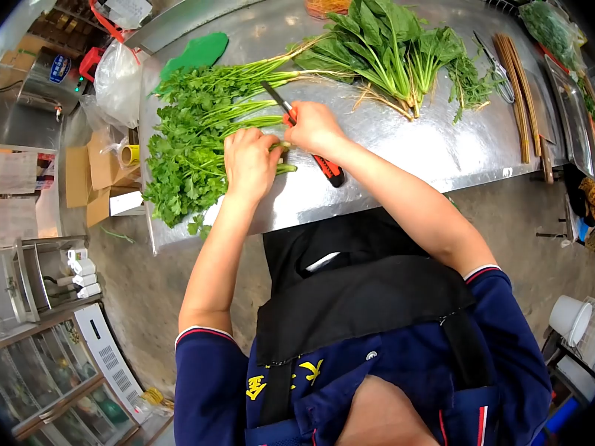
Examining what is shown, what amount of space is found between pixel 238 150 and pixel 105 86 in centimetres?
60.1

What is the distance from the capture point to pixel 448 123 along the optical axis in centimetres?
34.7

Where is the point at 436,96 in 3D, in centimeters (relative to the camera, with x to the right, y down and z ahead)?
(28.5, -25.6, 34.9)

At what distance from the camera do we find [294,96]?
393 mm

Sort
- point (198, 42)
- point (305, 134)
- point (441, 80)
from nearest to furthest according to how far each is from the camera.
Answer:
point (305, 134) → point (441, 80) → point (198, 42)

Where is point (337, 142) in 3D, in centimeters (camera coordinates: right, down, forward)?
(5.1, -10.4, 28.0)

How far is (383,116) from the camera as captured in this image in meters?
0.369

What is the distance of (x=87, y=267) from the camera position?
1.351 metres

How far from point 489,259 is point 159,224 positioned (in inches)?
23.76

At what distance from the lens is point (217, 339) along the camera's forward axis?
0.256 metres

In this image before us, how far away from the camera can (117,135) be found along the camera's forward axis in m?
1.001

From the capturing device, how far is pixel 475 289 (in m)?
0.173

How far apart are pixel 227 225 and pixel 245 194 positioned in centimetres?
5.1

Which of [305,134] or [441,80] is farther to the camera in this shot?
[441,80]

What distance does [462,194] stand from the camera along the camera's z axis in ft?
3.212

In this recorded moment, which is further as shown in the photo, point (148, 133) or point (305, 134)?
point (148, 133)

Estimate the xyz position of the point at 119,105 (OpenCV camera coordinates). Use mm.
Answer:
(-565, -379, 494)

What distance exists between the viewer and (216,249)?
310 millimetres

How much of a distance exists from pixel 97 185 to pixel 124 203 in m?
0.295

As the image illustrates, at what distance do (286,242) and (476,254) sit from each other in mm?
371

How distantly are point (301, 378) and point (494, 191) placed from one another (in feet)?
4.576

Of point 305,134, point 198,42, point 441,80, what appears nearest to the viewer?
point 305,134

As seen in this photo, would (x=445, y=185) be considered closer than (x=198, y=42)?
Yes
